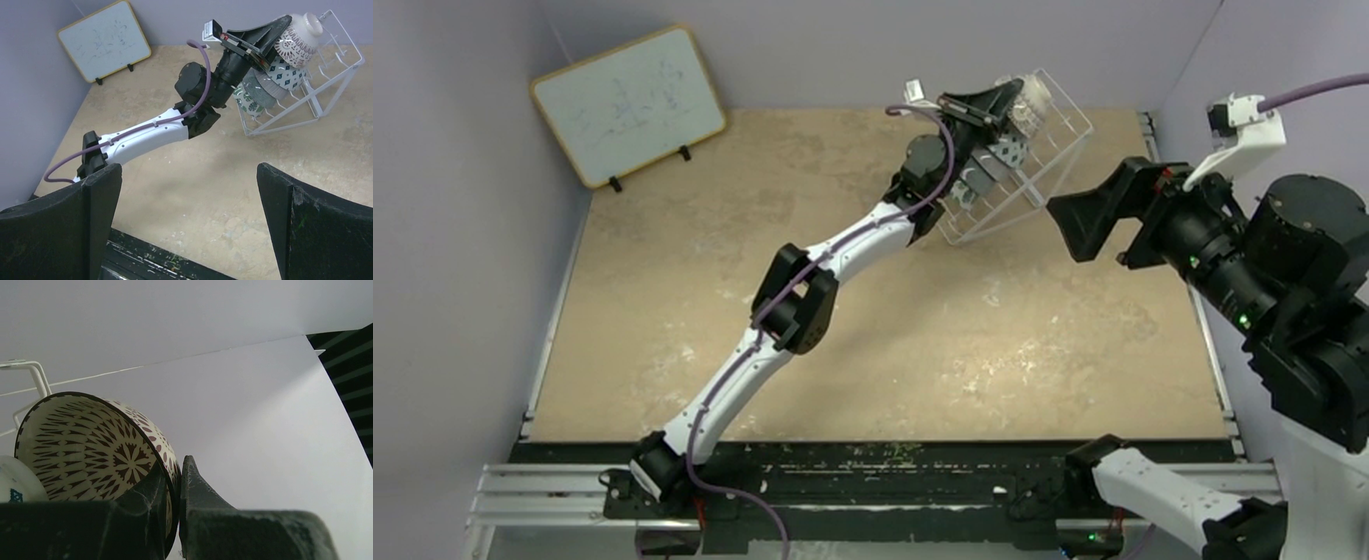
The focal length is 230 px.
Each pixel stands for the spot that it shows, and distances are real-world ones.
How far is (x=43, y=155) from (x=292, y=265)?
96.9 centimetres

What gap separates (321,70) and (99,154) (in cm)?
64.4

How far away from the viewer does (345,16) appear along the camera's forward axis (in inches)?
24.03

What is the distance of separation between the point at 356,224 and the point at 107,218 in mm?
114

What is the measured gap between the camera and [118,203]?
69.0cm

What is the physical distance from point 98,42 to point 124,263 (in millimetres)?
774

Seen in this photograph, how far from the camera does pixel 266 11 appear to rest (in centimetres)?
67.6

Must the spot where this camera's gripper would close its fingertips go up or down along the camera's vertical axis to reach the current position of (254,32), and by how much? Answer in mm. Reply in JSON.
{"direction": "up", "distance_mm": 225}

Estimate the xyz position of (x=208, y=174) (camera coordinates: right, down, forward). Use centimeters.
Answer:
(4.9, 8.6, 64.1)

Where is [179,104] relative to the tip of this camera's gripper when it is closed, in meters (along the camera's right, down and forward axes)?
(-0.023, -0.100, 0.347)

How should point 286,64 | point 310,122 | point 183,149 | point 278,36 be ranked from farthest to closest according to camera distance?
point 183,149
point 310,122
point 286,64
point 278,36

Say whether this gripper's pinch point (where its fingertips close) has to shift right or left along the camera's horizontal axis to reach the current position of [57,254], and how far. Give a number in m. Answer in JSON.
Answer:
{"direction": "left", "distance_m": 0.047}

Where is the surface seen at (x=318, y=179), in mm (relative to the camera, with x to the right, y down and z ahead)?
(309, 88, 548)

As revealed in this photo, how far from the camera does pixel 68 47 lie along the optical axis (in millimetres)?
866

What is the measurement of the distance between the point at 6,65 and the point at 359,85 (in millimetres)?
1044

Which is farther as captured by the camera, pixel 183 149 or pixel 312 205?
pixel 183 149

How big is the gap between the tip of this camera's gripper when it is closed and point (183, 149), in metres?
0.55

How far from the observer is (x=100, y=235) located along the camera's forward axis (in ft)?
0.38

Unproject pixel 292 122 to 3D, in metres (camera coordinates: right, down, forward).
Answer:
(0.279, -0.058, 0.626)

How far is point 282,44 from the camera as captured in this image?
16.68 inches

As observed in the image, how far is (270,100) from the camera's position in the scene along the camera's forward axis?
1.776 feet

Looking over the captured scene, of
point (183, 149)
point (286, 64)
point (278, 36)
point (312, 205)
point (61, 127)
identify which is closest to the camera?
point (312, 205)

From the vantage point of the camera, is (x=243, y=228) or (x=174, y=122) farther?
(x=243, y=228)

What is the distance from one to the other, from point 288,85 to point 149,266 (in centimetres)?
55.2

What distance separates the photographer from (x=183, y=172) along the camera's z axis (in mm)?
667

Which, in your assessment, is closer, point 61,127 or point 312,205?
point 312,205

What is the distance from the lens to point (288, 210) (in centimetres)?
9.9
